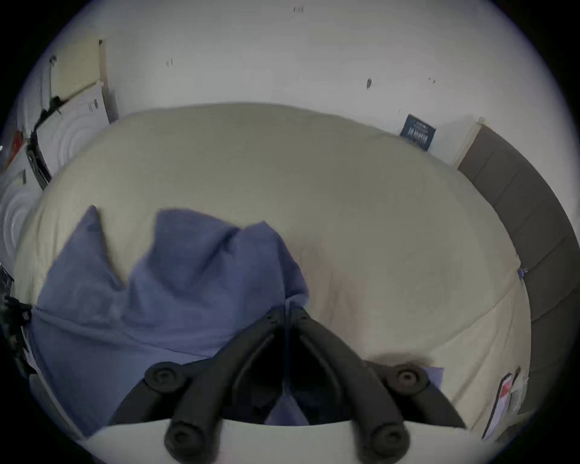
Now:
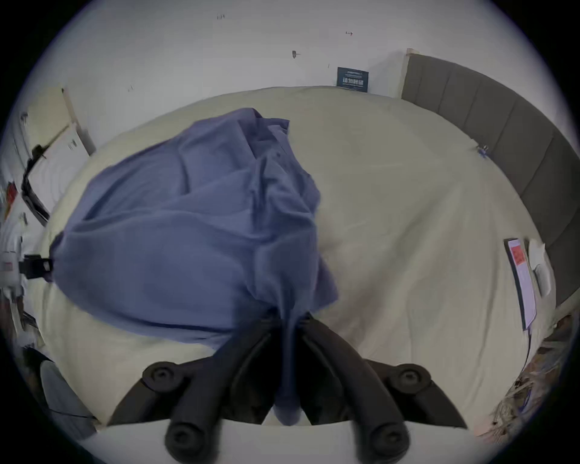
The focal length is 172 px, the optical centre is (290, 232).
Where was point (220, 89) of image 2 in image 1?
[272, 100]
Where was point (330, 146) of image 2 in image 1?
[428, 300]
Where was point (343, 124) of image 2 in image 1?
[435, 243]
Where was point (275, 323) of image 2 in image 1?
on the gripper
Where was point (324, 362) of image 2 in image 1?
on the gripper
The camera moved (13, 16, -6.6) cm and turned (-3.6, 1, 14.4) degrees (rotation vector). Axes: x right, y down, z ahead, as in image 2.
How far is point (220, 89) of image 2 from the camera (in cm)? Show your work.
In image 1: (272, 100)
Lens distortion: too large to triangulate
Depth ≈ 64.7 cm
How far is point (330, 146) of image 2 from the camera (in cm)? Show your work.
In image 1: (428, 300)
Lens distortion: too large to triangulate
Depth ≈ 23.4 cm
